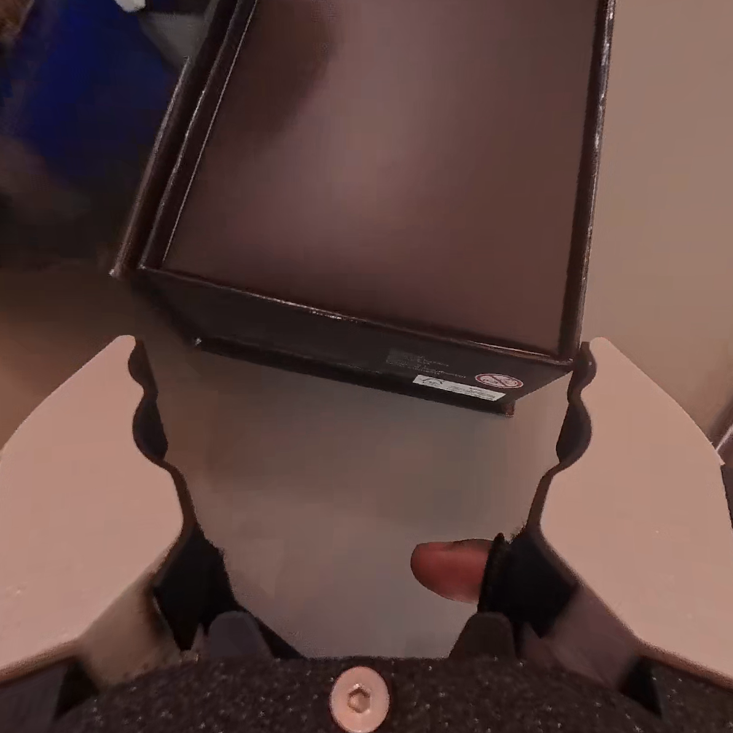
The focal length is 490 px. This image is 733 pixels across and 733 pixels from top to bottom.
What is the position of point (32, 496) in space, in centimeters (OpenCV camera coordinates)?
(-5.2, 2.0, 7.7)

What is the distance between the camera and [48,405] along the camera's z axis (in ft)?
0.31

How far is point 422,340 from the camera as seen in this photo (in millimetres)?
118

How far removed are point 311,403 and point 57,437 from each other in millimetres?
88

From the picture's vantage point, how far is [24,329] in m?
0.17

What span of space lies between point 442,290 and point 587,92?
7.5cm

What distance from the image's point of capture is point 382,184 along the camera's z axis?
0.13 meters

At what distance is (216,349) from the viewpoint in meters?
0.17

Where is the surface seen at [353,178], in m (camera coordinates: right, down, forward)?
(-0.004, -0.050, 0.128)

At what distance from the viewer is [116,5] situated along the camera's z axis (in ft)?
0.46

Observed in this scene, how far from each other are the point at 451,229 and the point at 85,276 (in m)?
0.13

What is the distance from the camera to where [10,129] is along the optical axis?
0.14 metres

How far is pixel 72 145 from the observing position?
0.13 metres

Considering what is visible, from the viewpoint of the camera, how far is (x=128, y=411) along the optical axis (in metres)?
0.09

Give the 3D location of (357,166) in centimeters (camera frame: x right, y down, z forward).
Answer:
(-0.2, -5.3, 12.9)
